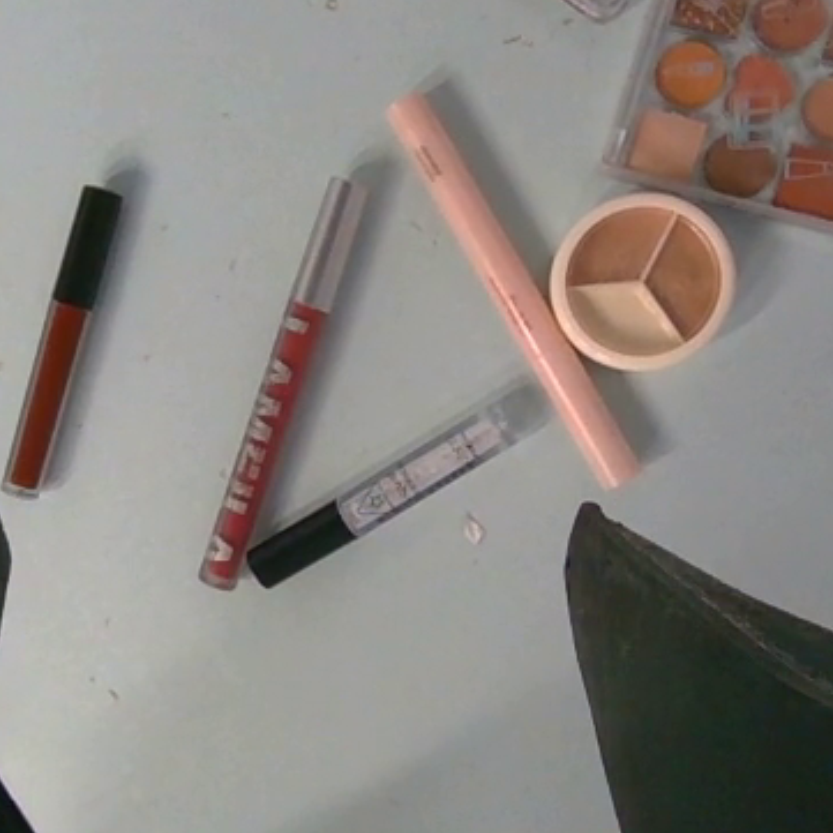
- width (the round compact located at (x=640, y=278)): 5 centimetres.
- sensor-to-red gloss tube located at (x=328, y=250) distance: 30 centimetres.
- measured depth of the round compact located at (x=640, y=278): 28 centimetres.
